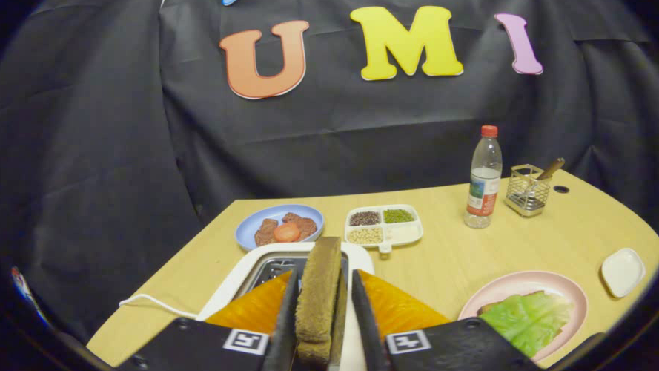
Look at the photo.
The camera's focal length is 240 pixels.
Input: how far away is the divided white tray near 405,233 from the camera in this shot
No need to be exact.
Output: Looks like 45 cm.
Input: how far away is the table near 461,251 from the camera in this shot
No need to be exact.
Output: Looks like 38 cm.
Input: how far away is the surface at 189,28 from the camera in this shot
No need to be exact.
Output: Looks like 59 cm.
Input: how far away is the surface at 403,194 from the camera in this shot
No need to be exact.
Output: Looks like 64 cm.
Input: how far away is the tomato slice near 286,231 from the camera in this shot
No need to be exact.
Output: Looks like 50 cm.
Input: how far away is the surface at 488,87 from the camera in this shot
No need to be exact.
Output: Looks like 63 cm.
